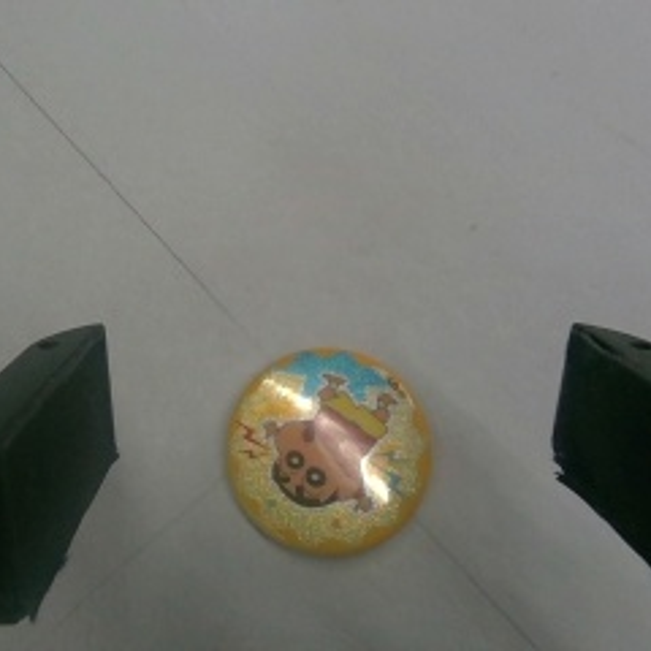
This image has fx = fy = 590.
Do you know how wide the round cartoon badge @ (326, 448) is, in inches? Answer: Probably around 1.7 in.
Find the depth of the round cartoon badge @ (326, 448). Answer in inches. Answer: Its depth is about 4.9 in.
